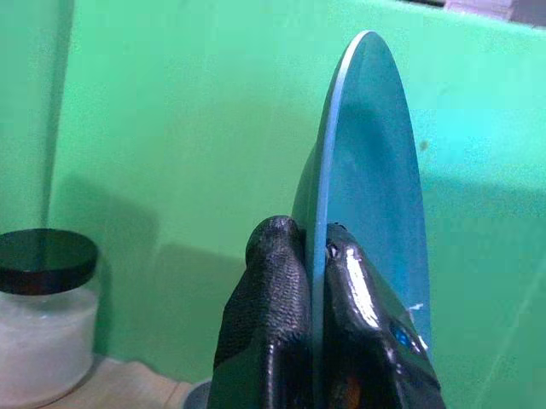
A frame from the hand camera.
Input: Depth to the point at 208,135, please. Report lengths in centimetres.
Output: 35.9 cm
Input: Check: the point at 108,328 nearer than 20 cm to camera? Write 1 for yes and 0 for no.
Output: 0
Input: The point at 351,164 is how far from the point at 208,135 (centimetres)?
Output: 21.5 cm
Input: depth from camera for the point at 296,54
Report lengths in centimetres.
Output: 32.9 cm
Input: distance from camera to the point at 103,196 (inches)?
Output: 15.4 in
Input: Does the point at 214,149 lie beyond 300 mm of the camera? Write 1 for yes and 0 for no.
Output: 1
